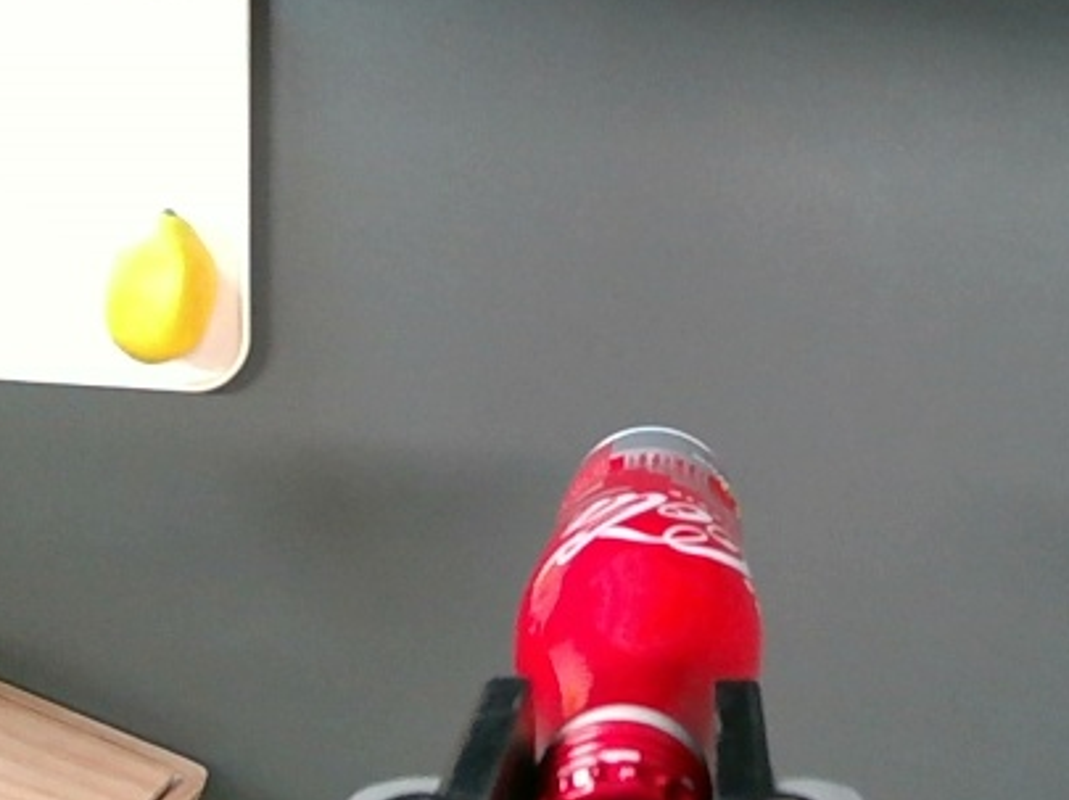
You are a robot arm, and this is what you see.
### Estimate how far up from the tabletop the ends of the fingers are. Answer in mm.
461mm

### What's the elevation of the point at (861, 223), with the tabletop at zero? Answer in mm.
0mm

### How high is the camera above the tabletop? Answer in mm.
606mm

